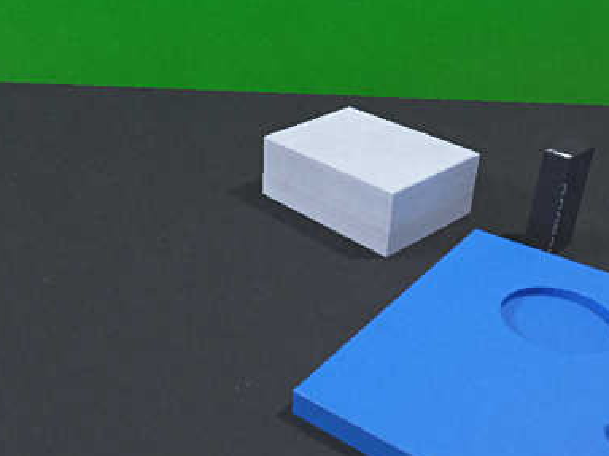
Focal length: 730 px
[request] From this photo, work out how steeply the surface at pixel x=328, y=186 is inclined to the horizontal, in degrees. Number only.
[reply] 90
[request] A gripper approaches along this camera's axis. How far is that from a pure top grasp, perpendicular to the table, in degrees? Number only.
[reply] 60
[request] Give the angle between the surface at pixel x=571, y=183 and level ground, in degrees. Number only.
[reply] 89
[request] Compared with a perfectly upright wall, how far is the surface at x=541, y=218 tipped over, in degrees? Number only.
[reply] 0
